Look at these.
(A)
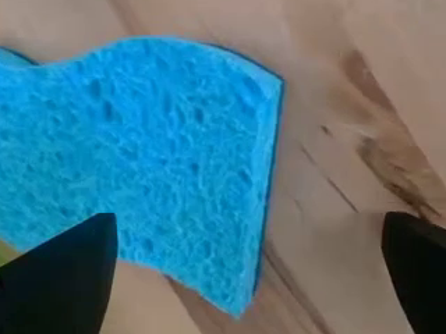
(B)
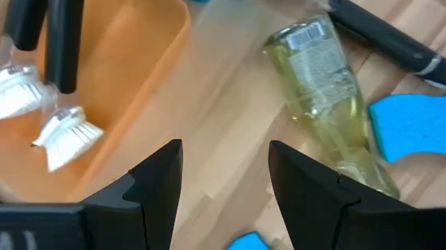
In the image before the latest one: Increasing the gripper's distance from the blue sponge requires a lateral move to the right.
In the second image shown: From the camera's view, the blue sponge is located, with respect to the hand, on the right.
